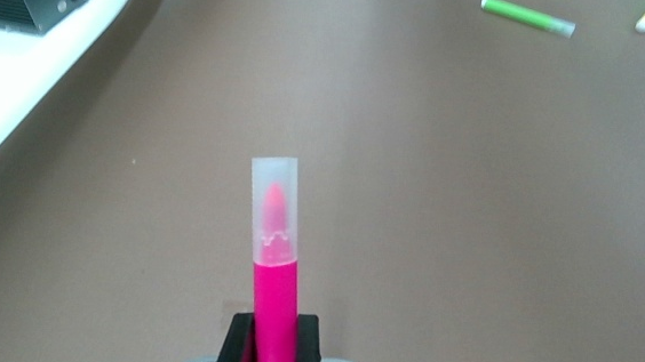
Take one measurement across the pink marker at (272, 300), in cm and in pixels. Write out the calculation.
Physical span ≈ 1.4 cm
Edge pixels: (254, 300), (296, 300)
Span in the image = 296 - 254 = 42 px
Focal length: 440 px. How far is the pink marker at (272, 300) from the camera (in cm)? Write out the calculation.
Distance = focal length * physical span / span in the image = 440 * 1.4 / 42 = 14.7 cm
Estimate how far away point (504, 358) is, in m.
0.309
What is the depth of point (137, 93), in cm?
50.5
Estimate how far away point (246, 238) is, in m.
0.374
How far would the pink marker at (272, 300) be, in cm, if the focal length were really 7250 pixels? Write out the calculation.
Distance = focal length * physical span / span in the image = 7250 * 1.4 / 42 = 241.7 cm
